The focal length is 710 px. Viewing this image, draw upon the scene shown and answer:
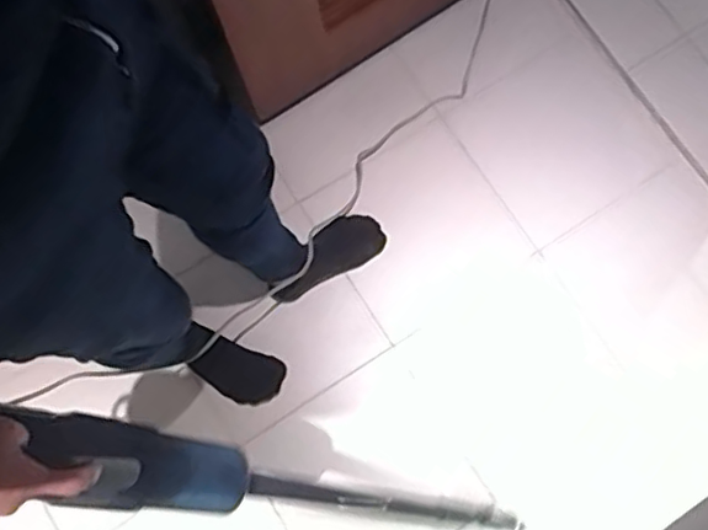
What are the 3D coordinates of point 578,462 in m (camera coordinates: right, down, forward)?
(0.354, 0.313, 1.101)

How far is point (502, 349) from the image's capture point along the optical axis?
1.175 m

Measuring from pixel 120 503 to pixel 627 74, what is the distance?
108.8 centimetres

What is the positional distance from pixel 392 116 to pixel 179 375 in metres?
0.584

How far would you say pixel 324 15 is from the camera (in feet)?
3.589

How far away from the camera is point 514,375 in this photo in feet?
3.812

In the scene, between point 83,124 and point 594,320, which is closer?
point 83,124

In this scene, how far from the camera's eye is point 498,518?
42.90 inches

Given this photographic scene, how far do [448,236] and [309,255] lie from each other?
0.257 meters

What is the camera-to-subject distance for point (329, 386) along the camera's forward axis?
1165mm

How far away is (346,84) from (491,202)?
1.094 feet

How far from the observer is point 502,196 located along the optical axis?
1.250 m

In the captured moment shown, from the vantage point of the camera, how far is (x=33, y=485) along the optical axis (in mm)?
564

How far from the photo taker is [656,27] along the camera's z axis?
4.174 feet

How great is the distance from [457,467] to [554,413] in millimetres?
181

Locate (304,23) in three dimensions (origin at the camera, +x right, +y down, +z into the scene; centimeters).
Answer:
(-7.3, -36.2, 107.8)

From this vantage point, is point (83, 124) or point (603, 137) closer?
point (83, 124)

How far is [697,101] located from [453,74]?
435 mm

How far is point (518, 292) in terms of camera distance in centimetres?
119.7

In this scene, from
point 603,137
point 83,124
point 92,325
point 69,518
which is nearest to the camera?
point 83,124

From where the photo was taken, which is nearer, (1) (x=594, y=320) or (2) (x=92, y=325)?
(2) (x=92, y=325)

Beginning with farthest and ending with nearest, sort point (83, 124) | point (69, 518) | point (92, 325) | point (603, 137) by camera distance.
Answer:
point (603, 137), point (69, 518), point (92, 325), point (83, 124)

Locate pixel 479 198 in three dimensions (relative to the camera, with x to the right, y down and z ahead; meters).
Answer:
(0.222, -0.117, 1.244)
